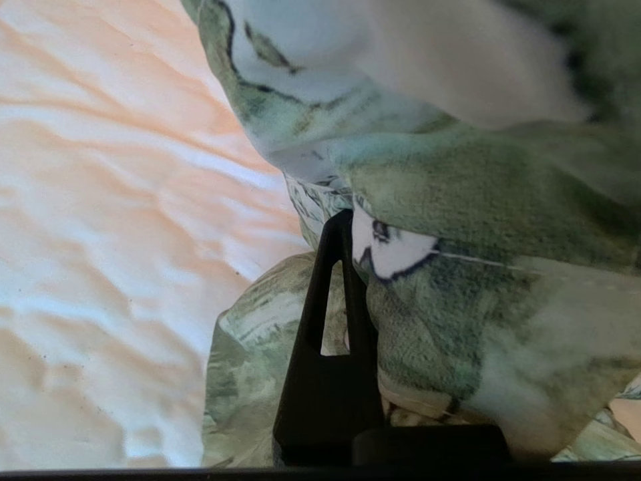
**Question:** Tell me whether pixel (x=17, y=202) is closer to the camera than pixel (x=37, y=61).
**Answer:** Yes.

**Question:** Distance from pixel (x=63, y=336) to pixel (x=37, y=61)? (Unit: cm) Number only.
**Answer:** 25.3

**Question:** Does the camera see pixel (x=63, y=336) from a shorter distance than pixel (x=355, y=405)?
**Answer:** No.

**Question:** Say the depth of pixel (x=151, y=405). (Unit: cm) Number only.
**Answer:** 26.8

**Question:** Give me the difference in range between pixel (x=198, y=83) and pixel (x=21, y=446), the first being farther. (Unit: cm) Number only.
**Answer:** 15.8

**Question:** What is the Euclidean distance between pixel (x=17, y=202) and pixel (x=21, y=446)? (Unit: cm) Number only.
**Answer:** 16.5

